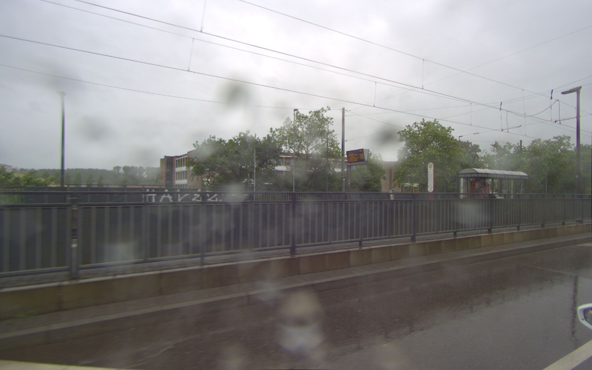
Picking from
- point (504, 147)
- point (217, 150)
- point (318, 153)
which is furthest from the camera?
point (504, 147)

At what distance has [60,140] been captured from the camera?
1261cm

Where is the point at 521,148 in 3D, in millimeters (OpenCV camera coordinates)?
(48553, -8158, 65962)

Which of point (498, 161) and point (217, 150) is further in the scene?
point (498, 161)

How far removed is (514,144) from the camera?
67013mm

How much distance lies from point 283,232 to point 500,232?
620 cm

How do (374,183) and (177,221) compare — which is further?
(374,183)

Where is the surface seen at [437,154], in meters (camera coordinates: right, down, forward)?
(19.97, -4.47, 43.58)

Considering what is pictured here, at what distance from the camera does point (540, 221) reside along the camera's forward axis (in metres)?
9.30

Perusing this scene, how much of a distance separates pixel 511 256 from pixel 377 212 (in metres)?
3.57

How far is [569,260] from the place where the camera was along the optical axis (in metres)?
10.3

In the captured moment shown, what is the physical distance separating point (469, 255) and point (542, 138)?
8643cm

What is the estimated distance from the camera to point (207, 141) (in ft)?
101

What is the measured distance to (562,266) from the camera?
10028 mm

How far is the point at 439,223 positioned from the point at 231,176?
29376 millimetres

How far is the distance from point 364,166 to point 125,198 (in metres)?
32.3

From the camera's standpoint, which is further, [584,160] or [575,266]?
[584,160]

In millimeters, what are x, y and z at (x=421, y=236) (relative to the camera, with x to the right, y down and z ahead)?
(2637, 1002, 6473)

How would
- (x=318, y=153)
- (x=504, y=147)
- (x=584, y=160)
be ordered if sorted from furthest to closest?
(x=584, y=160) > (x=504, y=147) > (x=318, y=153)

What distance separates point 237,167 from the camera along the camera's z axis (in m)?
36.2

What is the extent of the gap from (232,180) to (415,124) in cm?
3192

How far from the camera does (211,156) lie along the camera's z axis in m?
30.1

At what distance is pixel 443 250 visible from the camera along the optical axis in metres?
6.42
